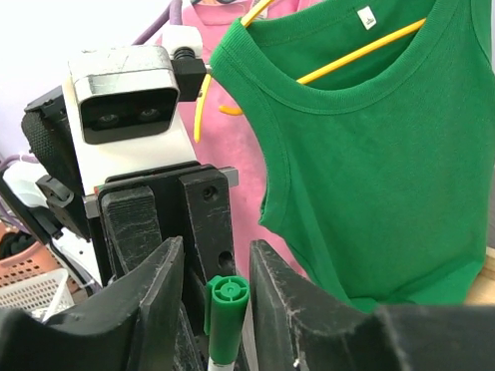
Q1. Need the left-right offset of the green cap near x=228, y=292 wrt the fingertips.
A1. Right: 0.4 centimetres

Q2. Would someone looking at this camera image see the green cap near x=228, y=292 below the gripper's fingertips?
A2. Yes

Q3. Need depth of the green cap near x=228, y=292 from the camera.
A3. Roughly 12.1 centimetres

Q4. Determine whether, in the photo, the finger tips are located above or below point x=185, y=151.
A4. Below

